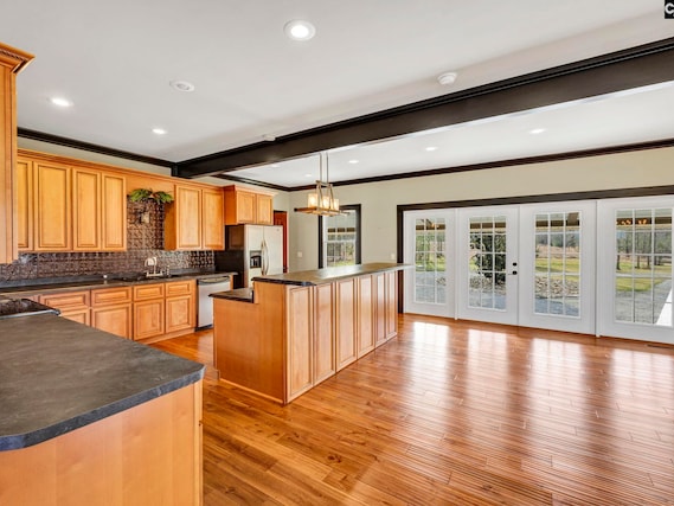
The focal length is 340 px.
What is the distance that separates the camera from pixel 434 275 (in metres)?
6.15

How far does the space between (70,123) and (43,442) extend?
13.0 ft

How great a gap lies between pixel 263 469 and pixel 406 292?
15.7ft

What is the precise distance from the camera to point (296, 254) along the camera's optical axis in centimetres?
766

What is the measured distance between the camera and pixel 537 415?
2722 mm

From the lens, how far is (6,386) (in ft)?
3.23

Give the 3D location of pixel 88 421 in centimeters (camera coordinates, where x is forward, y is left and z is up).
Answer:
(85, 65, -44)

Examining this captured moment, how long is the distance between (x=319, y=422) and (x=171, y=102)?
10.1ft

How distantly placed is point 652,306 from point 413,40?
4.85m

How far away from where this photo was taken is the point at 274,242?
6007 millimetres

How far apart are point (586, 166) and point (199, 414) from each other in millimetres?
5746

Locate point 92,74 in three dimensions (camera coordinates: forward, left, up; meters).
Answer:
(2.51, 1.88, 1.37)

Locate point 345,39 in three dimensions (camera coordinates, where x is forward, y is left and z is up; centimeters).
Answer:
(218, -5, 137)

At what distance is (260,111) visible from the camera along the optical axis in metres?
3.30

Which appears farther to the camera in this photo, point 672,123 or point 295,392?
point 672,123

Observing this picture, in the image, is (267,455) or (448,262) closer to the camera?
(267,455)

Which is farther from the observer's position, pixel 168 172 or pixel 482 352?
pixel 168 172

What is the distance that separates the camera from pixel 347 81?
272 centimetres

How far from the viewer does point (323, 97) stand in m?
3.01

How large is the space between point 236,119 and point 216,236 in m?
2.50

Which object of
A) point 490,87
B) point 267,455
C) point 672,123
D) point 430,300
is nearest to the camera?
point 267,455

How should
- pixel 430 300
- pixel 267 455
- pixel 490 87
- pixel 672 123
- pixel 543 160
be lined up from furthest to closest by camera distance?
1. pixel 430 300
2. pixel 543 160
3. pixel 672 123
4. pixel 490 87
5. pixel 267 455

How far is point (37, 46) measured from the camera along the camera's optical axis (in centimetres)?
215
